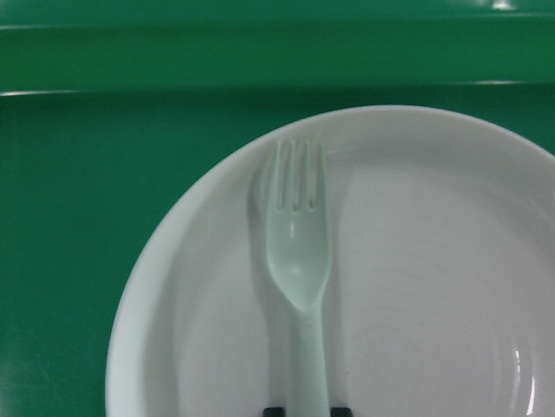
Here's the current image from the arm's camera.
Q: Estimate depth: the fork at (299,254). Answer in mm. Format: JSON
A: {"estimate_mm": 141}
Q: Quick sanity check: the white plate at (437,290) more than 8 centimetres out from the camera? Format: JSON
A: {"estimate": true}
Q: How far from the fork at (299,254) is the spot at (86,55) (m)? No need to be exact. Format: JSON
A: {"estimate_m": 0.10}
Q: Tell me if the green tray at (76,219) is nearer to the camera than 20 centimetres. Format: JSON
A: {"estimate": true}
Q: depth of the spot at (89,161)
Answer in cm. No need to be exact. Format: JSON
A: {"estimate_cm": 15}
